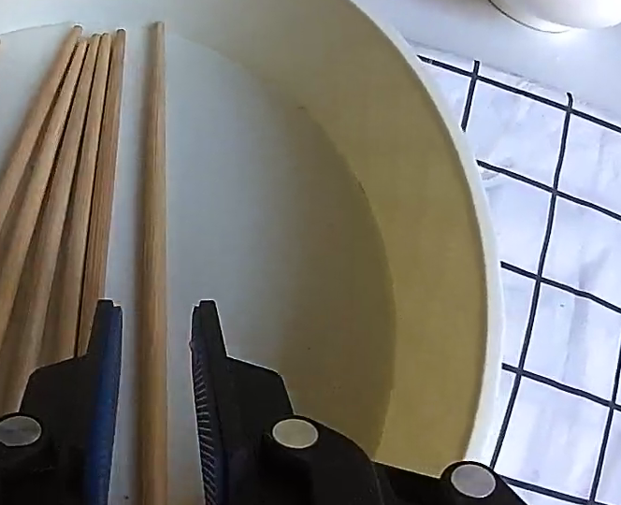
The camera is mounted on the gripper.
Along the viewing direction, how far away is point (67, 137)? 19.6 cm
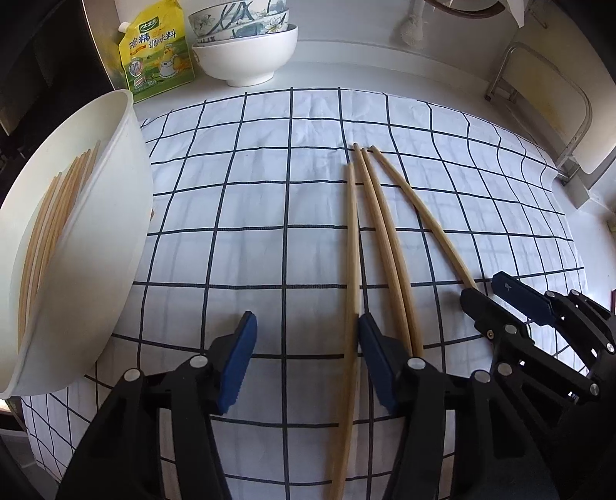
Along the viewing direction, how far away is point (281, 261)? 13.9 cm
